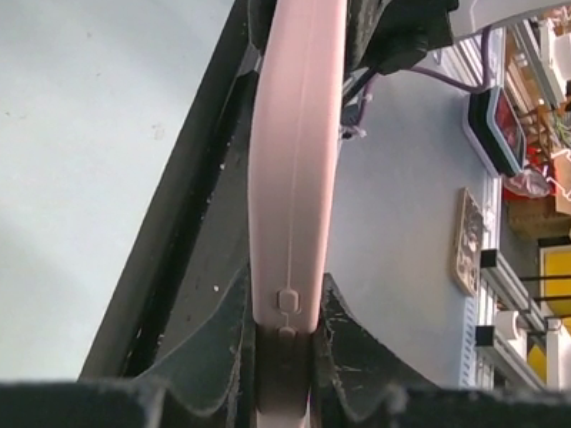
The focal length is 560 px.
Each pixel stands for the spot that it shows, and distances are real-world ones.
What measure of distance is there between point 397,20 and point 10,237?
0.31 meters

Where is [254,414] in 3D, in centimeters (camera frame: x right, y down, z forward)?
(-0.6, 3.6, 10.1)

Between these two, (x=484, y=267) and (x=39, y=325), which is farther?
(x=484, y=267)

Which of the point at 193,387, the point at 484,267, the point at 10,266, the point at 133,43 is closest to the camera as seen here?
the point at 193,387

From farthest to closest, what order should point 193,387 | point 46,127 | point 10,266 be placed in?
point 46,127, point 10,266, point 193,387

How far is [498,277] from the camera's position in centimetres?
83.2

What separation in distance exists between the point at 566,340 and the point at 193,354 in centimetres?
99.4

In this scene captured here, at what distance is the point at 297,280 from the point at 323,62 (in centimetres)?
3.5

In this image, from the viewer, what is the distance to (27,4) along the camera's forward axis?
0.31m

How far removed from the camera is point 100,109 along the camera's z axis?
13.44 inches

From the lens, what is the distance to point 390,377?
0.08m

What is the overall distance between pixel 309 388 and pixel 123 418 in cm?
7.5

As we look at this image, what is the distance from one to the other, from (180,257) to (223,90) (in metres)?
0.14

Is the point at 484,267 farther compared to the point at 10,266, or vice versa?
the point at 484,267

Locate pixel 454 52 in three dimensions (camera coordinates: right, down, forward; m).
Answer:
(0.265, -0.254, 0.870)

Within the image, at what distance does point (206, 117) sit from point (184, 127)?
2.6cm

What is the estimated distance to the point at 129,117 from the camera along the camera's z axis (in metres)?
0.36

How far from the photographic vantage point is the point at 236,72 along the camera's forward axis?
453 millimetres

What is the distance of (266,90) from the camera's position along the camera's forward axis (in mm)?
81

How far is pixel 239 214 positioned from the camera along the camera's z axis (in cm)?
42.2

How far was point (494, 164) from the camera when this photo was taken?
92.9 centimetres

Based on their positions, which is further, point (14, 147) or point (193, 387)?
point (14, 147)

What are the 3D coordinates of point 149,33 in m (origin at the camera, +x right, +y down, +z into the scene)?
(-0.093, -0.124, 0.382)
